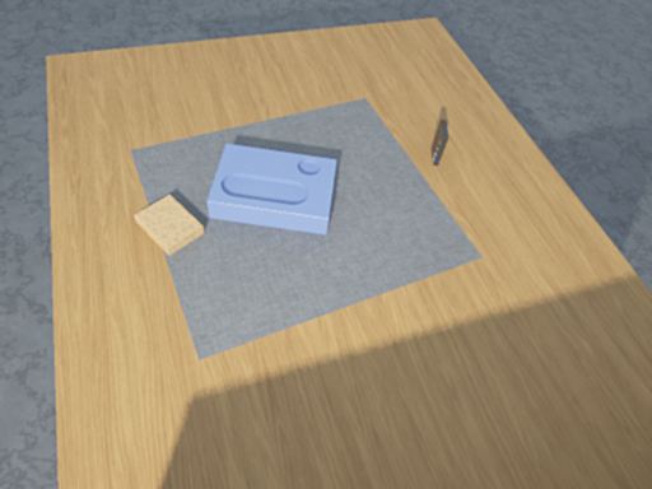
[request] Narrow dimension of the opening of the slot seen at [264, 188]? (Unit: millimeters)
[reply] 49
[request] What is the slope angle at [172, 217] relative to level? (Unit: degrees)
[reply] 0
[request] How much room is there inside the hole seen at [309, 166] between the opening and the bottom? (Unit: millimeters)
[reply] 10
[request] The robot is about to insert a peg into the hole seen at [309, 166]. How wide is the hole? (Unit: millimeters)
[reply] 37
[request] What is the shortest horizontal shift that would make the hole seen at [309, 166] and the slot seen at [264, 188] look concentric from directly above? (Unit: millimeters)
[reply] 84
